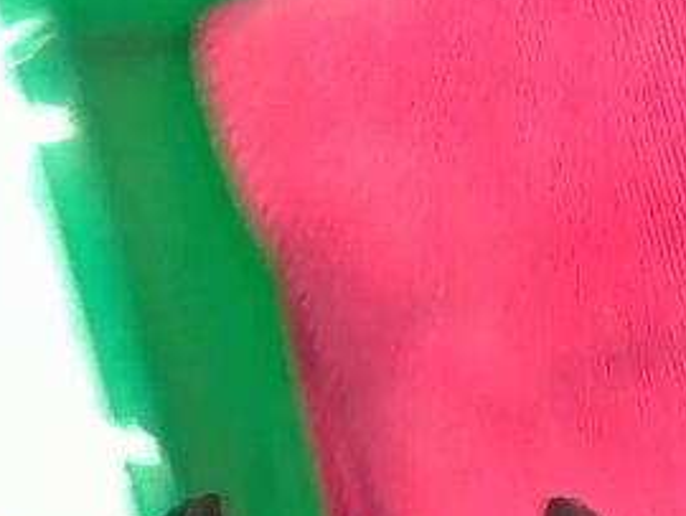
1. How far apart are the spot at (148, 382) and the spot at (628, 377) in real space, point to point, in centimetres? Tell me briefly.
It's about 8.8 centimeters.
2. Tell me the distance from the viewpoint to the spot at (308, 120). Measure in centimetres. Tell me briefly.
18.1 centimeters or so.
3. The spot at (420, 397) — depth, in centimetres? Tell me briefly.
About 19.4 centimeters from the camera.
